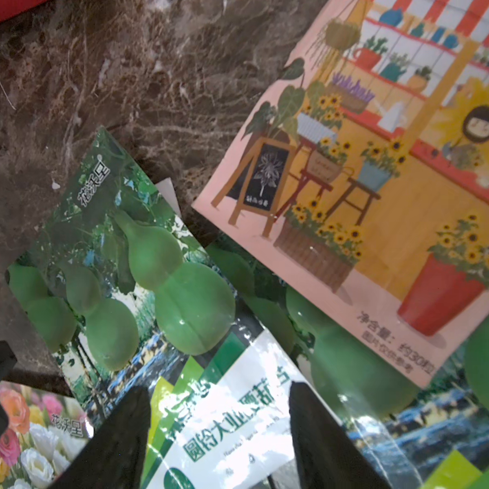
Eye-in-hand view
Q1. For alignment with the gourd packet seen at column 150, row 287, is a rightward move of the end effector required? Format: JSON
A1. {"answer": false}

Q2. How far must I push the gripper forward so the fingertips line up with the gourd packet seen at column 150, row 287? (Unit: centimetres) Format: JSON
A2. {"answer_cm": 5.5}

